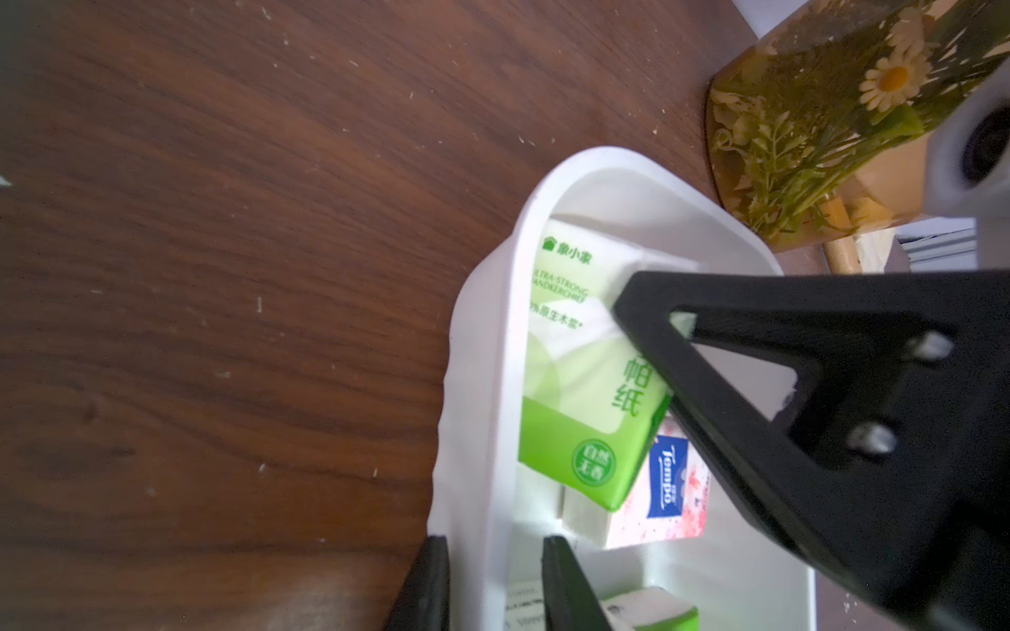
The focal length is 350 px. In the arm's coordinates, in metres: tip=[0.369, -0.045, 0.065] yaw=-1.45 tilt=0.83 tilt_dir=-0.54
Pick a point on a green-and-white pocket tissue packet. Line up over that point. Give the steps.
Green-and-white pocket tissue packet: pixel (594, 390)
Where the gripper would land: (443, 507)
Offset right in the picture ≈ 0.020 m
Offset up in the picture ≈ 0.038 m
Picture right, in the arm's axes = (cos(yaw), sin(yaw)) = (cos(-1.45), sin(-1.45)) = (0.121, -0.993)
Picture up, in the arm's axes = (-sin(yaw), cos(yaw)) = (0.993, 0.121)
Move = offset right * picture right + offset up * picture up = 0.020 * (0.121, -0.993) + 0.038 * (0.993, 0.121) = (0.040, -0.015) m
Goal = tip + move = (0.369, -0.045) + (0.040, -0.015) = (0.409, -0.060) m
Length of the move = sqrt(0.040^2 + (-0.015)^2) = 0.043 m
Lined up to begin with (within 0.02 m)? 0.043 >= 0.02, so no
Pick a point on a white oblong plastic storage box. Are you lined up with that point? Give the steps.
White oblong plastic storage box: pixel (608, 189)
Where the gripper would land: (443, 507)
Offset right in the picture ≈ 0.027 m
Offset up in the picture ≈ 0.095 m
Picture right, in the arm's axes = (cos(yaw), sin(yaw)) = (cos(-1.45), sin(-1.45)) = (0.121, -0.993)
Picture up, in the arm's axes = (-sin(yaw), cos(yaw)) = (0.993, 0.121)
Move = offset right * picture right + offset up * picture up = 0.027 * (0.121, -0.993) + 0.095 * (0.993, 0.121) = (0.098, -0.015) m
Goal = tip + move = (0.369, -0.045) + (0.098, -0.015) = (0.467, -0.060) m
Length of the move = sqrt(0.098^2 + (-0.015)^2) = 0.099 m
Lined up (within 0.02 m)? 0.099 >= 0.02, so no
